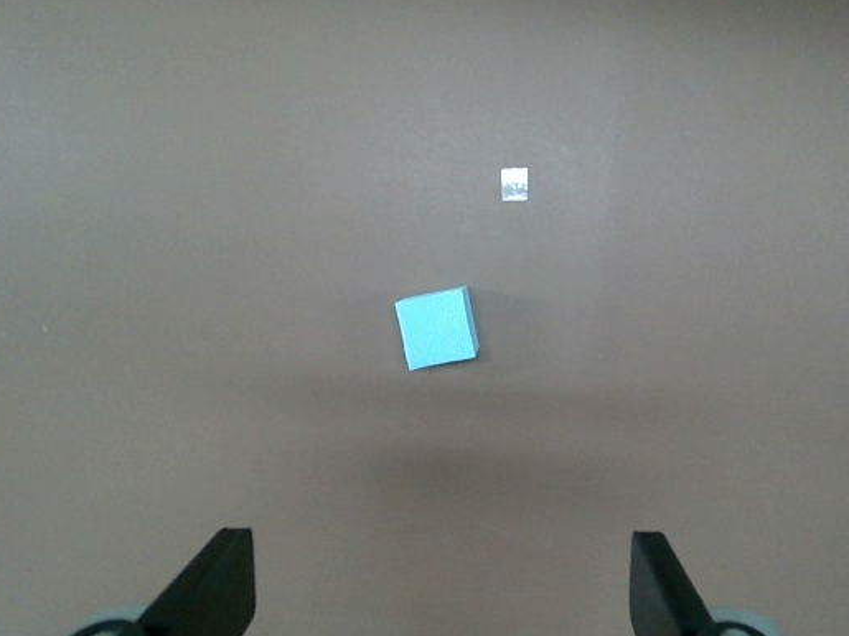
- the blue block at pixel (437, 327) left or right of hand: left
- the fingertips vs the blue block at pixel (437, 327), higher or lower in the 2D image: lower
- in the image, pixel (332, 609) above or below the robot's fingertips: below
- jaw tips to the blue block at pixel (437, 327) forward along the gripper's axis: 38.3 centimetres
